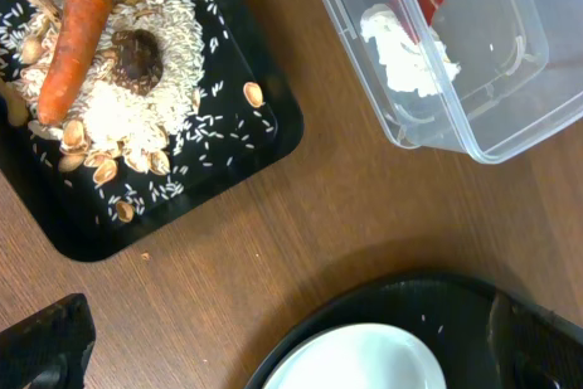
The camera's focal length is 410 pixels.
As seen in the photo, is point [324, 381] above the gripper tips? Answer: no
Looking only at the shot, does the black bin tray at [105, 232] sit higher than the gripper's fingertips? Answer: yes
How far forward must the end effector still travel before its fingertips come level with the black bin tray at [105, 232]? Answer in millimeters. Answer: 178 mm
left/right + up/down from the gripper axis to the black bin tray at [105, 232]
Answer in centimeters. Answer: left by 13.9 cm; down by 10.1 cm
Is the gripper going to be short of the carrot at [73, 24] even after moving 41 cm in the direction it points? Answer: no
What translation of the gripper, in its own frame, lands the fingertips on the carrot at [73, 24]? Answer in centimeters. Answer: left by 14.1 cm; up by 4.2 cm; forward by 20.3 cm
